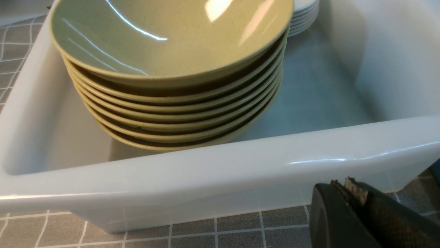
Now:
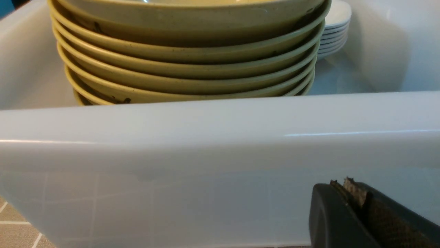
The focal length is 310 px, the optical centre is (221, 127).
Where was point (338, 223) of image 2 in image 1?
on the gripper
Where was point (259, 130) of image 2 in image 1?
[233, 170]
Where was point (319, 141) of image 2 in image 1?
[270, 175]
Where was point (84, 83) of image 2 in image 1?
[102, 114]
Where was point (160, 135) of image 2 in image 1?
[173, 180]
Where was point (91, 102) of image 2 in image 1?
[110, 127]
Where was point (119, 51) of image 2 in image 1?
[130, 100]
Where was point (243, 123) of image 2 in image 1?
[223, 166]
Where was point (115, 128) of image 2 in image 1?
[144, 177]
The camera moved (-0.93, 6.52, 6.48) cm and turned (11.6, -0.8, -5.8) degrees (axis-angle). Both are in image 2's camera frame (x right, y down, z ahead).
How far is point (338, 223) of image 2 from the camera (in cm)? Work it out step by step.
Match in image 1: it moves with the camera, so can't triangulate
Depth by eye ≈ 9.0 cm
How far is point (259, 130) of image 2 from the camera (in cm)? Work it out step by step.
Match in image 1: (233, 170)
Lens distortion: small
With the camera's turn undone = (233, 170) rotated by (-11.6, 0.8, 5.8) degrees = (230, 238)
Shift in y = 238 − 130 = 108 px
Pixels from centre = 238 − 127 = 111 px
Depth = (focal length × move down − pixels from centre × move ahead) ÷ shift = (310 × 6.52 − 111 × 6.48) ÷ 108 = (2021.2 − 719.28) ÷ 108 = 1301.92 ÷ 108 = 12.1 cm
